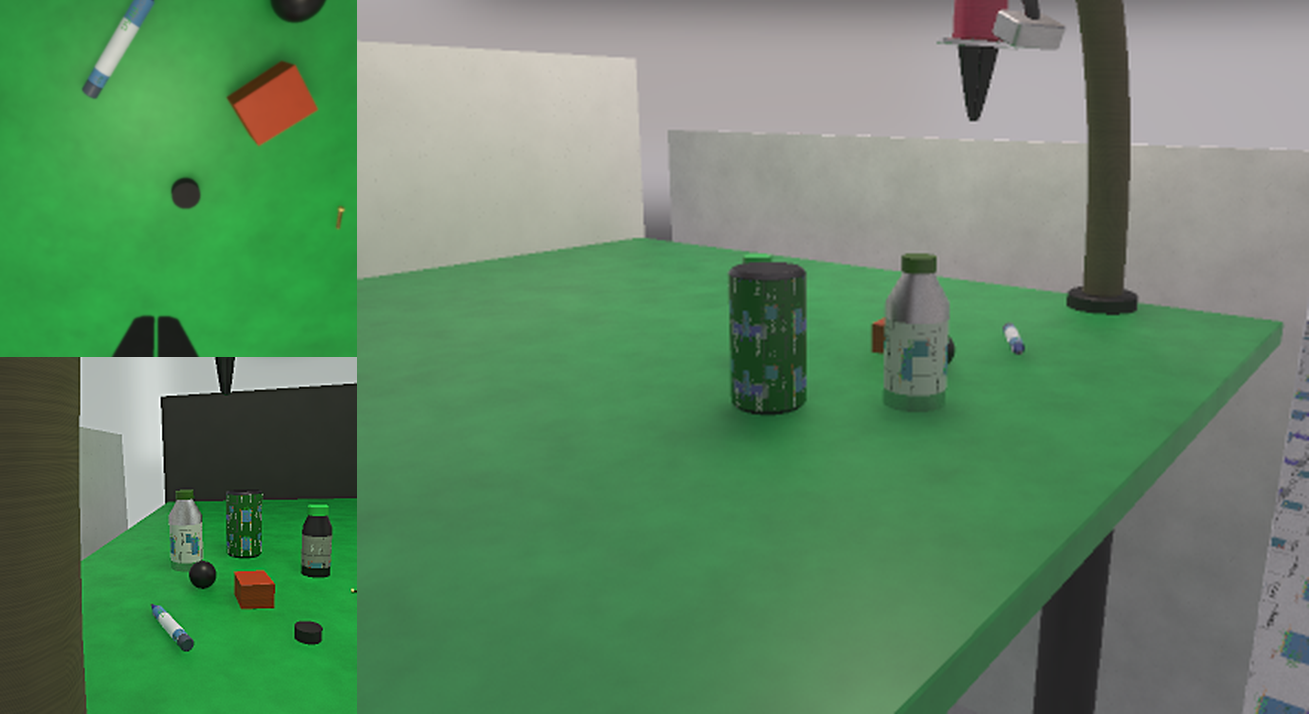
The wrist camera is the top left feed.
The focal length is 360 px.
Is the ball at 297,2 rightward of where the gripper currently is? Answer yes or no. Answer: yes
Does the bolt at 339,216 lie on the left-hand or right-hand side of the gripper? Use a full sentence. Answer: Aligning the TCP with the bolt at 339,216 requires a shift to the right.
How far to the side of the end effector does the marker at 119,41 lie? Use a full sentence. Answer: Relative to the jaws, the side-to-side position of the marker at 119,41 is 3.0 cm to the left.
